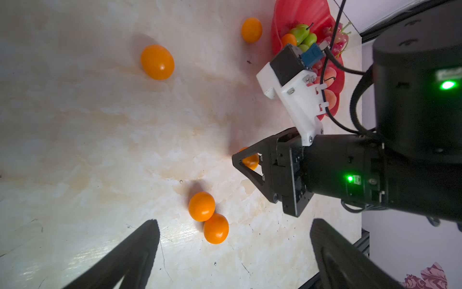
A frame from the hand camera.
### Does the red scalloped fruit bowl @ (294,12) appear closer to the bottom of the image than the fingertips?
no

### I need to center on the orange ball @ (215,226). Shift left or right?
left

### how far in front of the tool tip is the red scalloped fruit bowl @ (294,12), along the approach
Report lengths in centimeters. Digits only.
33.5

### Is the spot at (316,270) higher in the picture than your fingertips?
no

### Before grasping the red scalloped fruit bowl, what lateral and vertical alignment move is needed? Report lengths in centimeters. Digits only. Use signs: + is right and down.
(12.8, -15.3)

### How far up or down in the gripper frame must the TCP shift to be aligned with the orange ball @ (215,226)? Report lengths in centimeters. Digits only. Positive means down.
9.5

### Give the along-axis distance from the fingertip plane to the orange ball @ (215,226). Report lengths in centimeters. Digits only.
7.3

